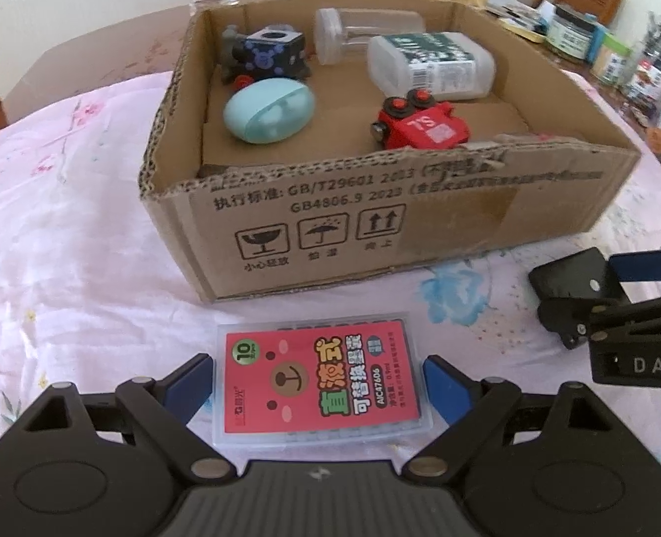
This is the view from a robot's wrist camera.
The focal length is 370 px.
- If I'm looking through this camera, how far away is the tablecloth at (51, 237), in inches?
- 7.4 in
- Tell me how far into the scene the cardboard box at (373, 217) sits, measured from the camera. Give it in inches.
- 5.7 in
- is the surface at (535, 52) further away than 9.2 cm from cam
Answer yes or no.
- yes
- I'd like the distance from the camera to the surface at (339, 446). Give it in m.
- 0.134 m
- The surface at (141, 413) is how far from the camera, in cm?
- 7.3 cm
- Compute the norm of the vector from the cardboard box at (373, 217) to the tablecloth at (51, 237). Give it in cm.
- 20.0 cm
